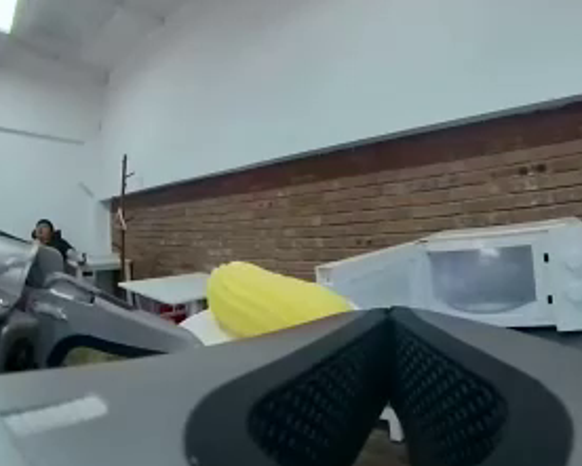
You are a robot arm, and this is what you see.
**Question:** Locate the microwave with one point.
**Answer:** <471, 275>

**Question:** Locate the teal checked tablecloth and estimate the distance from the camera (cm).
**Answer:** I can't tell, because I don't see any teal checked tablecloth.

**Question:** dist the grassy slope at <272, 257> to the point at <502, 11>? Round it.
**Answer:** This photo doesn't show any grassy slope.

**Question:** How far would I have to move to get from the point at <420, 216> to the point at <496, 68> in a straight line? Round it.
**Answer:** 68 centimetres.

